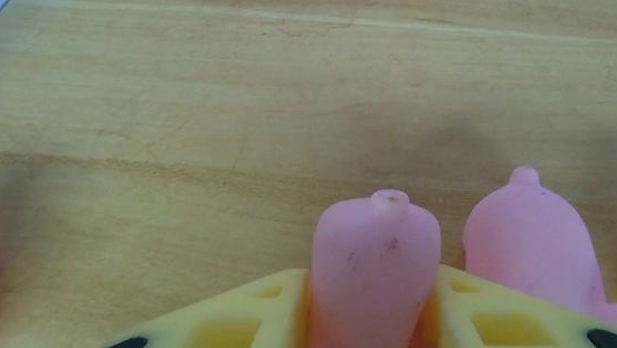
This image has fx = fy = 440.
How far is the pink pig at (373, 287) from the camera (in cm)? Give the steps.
True size ≈ 2.2 cm
Edges: (311, 284), (430, 290)
Size in pixels = √((430 − 311)² + (290 − 284)²) = 119 px
Depth = focal length × true size / size in pixels = 440 × 2.2 / 119 = 8.1 cm
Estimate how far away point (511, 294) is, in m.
0.075
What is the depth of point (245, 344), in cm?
7.2
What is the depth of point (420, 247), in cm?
7.7
